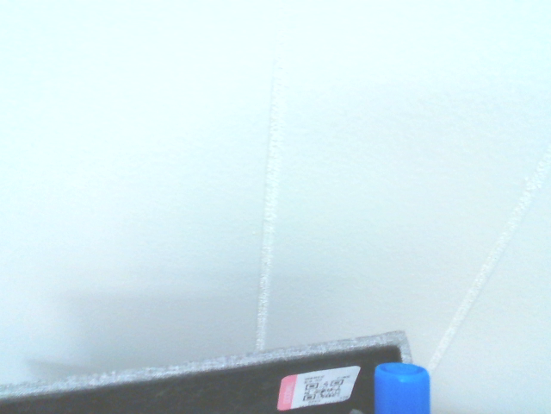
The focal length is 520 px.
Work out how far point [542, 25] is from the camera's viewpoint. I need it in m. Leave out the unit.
0.161
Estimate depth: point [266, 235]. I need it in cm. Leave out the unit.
23.3
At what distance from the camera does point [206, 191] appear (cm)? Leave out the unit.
22.0
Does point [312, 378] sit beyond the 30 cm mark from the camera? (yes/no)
no
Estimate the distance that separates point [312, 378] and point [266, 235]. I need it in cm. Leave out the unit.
6.5
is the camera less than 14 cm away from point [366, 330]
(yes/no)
no
